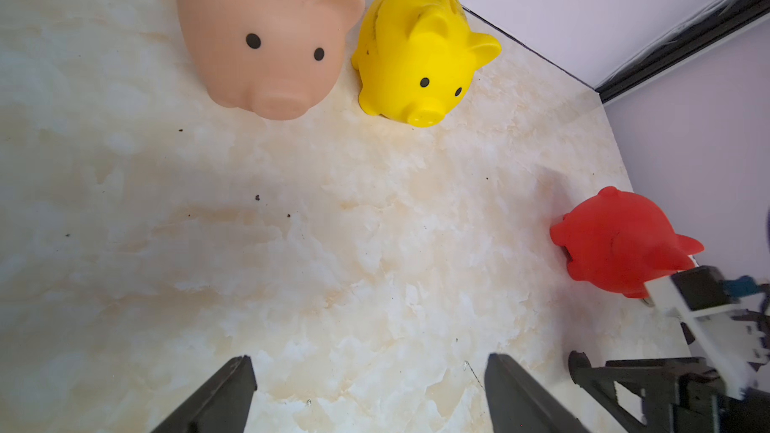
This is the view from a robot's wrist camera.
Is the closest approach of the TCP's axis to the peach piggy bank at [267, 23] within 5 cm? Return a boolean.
false

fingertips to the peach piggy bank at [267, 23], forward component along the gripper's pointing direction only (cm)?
11.2

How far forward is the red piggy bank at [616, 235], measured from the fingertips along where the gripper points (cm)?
19.5

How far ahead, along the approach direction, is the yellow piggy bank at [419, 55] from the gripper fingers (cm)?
18.0

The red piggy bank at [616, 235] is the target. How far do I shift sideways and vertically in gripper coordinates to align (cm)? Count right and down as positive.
[26.5, 6.7]

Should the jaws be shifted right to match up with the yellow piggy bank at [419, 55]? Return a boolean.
true

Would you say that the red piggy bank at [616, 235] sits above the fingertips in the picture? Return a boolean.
true

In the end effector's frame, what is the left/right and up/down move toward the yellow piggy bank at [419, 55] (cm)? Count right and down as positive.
[4.0, -9.1]

